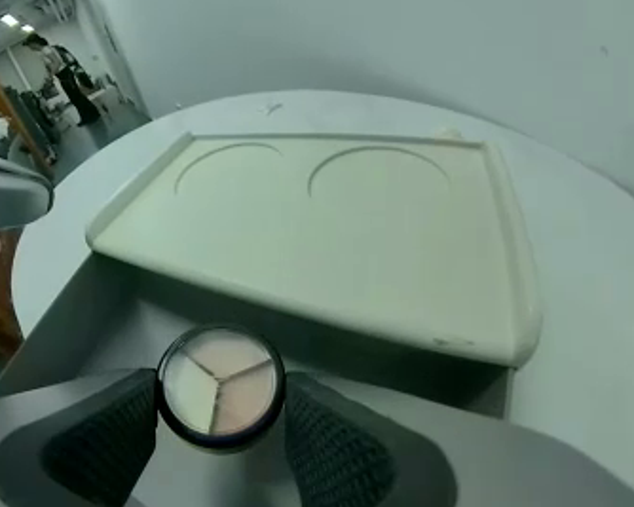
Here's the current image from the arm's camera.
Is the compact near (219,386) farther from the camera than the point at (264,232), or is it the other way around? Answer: point at (264,232)
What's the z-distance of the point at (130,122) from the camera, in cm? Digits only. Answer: 232.1
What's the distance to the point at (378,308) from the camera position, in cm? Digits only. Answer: 11.6
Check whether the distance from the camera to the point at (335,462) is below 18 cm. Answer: Yes.
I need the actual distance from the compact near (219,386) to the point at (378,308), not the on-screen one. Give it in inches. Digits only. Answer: 2.6
